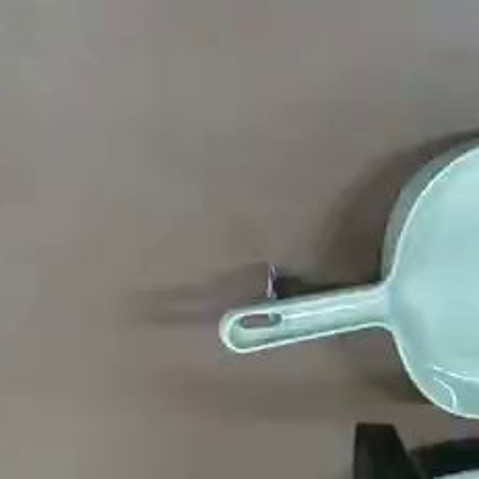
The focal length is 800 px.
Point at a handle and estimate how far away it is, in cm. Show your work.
Pixel: (304, 318)
Edge pixels: (222, 334), (384, 304)
Size in pixels = √((384 - 222)² + (334 - 304)²) = 165 px
Actual size ≈ 12.1 cm
Distance from the camera = focal length × actual size / size in pixels = 800 × 12.1 / 165 = 58.7 cm
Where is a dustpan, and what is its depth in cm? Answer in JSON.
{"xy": [473, 298], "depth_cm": 63.9}
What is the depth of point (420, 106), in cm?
61.2
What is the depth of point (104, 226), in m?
0.627
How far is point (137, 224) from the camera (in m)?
0.627
